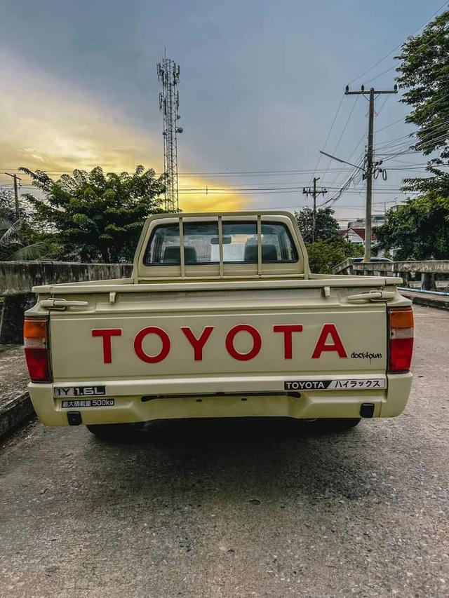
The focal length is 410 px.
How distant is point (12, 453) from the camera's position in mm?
3146

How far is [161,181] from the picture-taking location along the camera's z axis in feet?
67.9

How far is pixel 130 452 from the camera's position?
3061 millimetres

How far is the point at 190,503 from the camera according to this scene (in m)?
2.40

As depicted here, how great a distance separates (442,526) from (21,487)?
2.48 meters

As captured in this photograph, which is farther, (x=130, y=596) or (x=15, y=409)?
(x=15, y=409)

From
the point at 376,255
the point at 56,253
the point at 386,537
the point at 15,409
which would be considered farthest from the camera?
the point at 376,255

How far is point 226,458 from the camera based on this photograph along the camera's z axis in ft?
9.62

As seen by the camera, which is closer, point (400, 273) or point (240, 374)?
point (240, 374)

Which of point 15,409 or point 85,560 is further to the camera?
point 15,409

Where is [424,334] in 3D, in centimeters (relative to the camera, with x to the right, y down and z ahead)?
(361, 63, 745)

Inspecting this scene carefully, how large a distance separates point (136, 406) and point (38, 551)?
0.82 meters

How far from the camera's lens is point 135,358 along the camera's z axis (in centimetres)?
226

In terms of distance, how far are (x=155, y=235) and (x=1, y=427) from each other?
2251 millimetres

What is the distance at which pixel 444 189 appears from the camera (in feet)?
76.9

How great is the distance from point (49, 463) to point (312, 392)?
6.51ft

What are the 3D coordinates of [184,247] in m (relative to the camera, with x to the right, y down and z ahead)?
(-0.41, -0.52, 4.17)

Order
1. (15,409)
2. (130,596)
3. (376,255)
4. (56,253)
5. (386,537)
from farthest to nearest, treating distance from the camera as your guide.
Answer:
(376,255) → (56,253) → (15,409) → (386,537) → (130,596)

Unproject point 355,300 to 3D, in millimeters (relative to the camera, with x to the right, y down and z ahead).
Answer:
(711, 8, 2240)

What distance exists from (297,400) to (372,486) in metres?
0.79

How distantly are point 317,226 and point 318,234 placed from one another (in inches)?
47.2

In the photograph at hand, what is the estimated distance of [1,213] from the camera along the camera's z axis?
1944 cm

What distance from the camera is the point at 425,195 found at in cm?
2438
